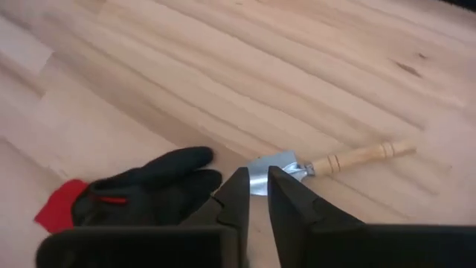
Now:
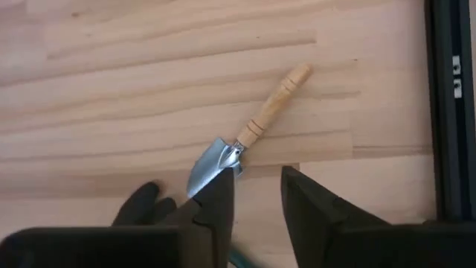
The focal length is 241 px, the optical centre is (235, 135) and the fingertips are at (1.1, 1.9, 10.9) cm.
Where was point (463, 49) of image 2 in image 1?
out of view
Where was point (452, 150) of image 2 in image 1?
out of view
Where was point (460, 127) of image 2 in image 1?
out of view
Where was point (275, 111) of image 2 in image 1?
[357, 162]
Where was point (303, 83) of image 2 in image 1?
[399, 156]
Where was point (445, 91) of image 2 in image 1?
out of view
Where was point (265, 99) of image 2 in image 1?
[354, 147]
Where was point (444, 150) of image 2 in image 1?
out of view
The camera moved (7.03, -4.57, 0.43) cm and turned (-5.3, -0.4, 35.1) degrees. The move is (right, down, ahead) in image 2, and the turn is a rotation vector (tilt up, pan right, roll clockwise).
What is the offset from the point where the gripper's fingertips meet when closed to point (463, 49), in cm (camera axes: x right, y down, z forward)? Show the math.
Same point in image 1: out of view, so can't triangulate
Estimated depth: about 18.9 cm
Right of the camera: about 18.1 cm
Down from the camera: about -6.8 cm
From the fingertips = (right, down, depth) - fingertips = (18.1, -6.8, 18.9) - (1.1, 1.9, 10.9) = (17.0, -8.7, 8.0) cm
Between the fingers? no
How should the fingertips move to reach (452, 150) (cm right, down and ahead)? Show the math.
Same point in image 1: out of view, so can't triangulate
Estimated depth: about 19.5 cm
Right of the camera: about 17.8 cm
Down from the camera: about 1.2 cm
From the fingertips = (right, down, depth) - fingertips = (17.8, 1.2, 19.5) - (1.1, 1.9, 10.9) = (16.7, -0.7, 8.6) cm
Between the fingers? no
